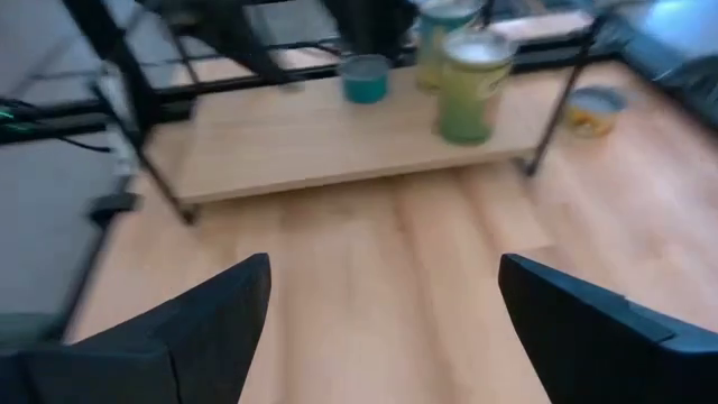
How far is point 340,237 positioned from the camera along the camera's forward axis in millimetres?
387

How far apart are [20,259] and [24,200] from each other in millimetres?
310

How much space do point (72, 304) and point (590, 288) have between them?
1.439 feet

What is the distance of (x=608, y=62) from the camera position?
579 mm

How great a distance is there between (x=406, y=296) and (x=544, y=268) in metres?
0.254

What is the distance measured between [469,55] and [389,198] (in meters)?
0.168

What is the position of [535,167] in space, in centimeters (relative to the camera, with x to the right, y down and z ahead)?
(20.4, -4.2, 41.2)

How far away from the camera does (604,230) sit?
37.0cm

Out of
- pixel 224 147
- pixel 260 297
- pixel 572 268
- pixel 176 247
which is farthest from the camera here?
pixel 224 147

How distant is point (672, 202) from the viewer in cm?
38.6

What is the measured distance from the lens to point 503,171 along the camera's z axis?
0.435 meters

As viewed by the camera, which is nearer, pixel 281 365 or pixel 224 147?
pixel 281 365

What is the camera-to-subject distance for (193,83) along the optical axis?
54.8 centimetres

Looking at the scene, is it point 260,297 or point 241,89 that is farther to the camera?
point 241,89

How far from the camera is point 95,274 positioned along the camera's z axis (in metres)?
0.377

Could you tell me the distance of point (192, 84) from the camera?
21.70 inches

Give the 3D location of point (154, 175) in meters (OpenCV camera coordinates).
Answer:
(-0.197, -0.029, 0.353)
